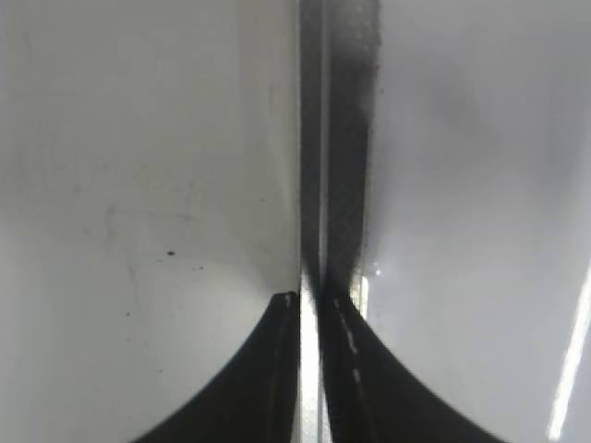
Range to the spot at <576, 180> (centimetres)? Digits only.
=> 10.8
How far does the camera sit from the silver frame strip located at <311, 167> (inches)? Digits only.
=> 4.2
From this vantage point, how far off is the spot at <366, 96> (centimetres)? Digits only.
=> 10.0
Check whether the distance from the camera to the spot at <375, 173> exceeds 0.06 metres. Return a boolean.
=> true
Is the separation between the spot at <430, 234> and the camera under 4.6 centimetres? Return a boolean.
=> false
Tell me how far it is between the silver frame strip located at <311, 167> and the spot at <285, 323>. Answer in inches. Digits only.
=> 1.4
